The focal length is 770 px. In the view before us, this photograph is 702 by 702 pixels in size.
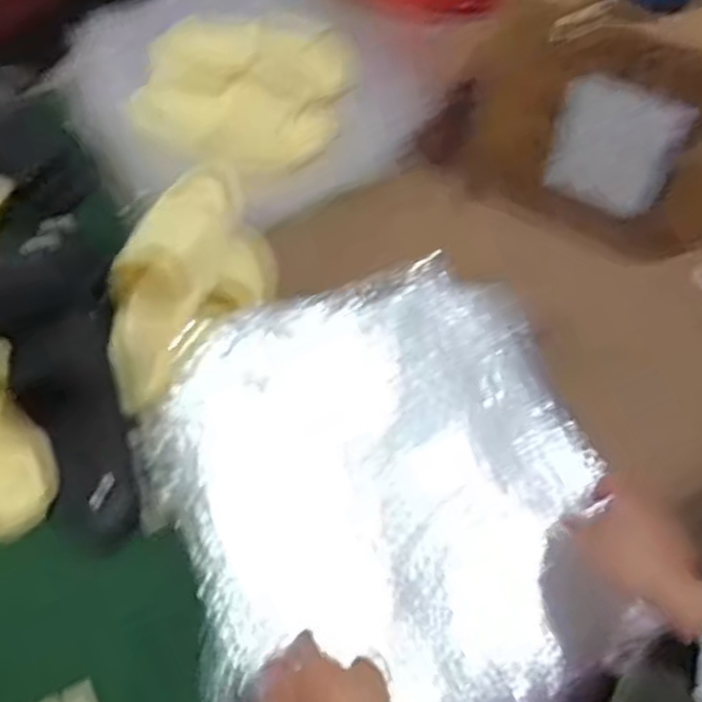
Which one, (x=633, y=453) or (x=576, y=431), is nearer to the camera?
(x=576, y=431)

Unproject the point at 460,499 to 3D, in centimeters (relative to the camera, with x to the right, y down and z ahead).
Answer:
(9.7, 13.3, 68.0)

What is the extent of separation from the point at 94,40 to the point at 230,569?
0.71 m

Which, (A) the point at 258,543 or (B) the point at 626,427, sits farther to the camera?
(B) the point at 626,427

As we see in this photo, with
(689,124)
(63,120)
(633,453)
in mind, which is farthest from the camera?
(63,120)

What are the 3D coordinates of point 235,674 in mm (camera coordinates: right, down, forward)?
(-98, 274, 628)

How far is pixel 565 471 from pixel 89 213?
585mm

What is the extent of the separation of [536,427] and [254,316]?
292 mm

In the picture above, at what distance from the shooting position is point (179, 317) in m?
0.74

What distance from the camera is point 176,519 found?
675 millimetres

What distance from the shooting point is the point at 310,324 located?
29.85 inches

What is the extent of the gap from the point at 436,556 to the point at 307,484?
129mm

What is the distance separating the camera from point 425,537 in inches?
26.22

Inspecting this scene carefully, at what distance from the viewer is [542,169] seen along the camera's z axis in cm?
86.4

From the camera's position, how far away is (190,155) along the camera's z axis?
36.04 inches

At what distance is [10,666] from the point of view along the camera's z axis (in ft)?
2.12

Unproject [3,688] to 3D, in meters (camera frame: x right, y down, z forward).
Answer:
(-0.306, 0.297, 0.641)

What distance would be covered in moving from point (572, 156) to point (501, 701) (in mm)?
534

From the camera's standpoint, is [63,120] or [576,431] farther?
[63,120]

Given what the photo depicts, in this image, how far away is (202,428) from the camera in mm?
678

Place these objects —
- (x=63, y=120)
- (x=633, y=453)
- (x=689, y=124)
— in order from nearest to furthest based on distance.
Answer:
(x=689, y=124) < (x=633, y=453) < (x=63, y=120)

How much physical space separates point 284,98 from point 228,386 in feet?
1.23

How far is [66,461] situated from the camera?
0.74 metres
